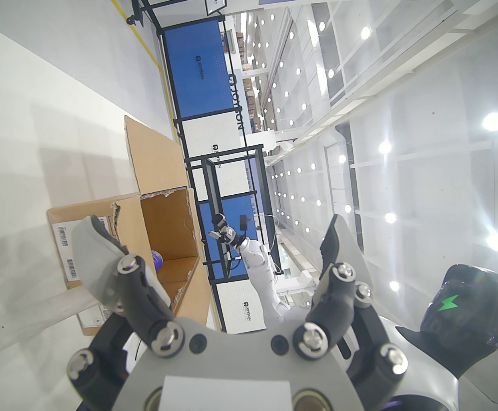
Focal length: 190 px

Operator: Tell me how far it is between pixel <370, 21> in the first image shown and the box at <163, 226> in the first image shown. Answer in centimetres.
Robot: 529
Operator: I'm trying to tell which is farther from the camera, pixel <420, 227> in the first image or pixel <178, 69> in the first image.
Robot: pixel <420, 227> in the first image
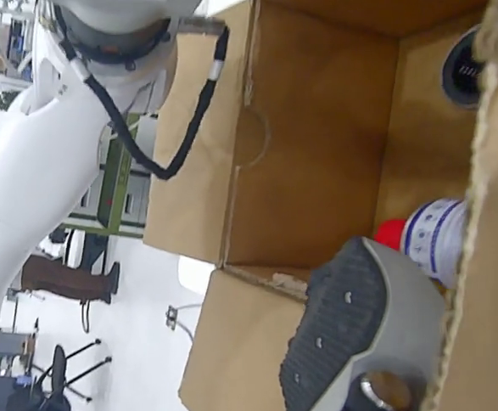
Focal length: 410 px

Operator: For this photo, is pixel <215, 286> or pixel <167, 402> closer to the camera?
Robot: pixel <215, 286>
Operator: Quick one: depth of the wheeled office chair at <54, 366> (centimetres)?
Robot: 297
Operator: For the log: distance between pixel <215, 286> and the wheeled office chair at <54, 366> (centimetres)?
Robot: 328
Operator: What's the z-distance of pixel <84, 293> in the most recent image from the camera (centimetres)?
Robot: 290
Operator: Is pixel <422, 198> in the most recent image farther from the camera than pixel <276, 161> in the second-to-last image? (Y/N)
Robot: N.
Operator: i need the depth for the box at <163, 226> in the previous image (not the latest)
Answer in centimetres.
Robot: 59
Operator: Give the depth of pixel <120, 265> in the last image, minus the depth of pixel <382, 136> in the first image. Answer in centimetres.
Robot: -110
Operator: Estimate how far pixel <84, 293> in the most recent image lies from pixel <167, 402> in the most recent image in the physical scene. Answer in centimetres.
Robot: 122
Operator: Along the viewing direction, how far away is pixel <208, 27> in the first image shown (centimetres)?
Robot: 309
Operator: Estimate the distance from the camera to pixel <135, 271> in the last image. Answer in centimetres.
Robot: 292
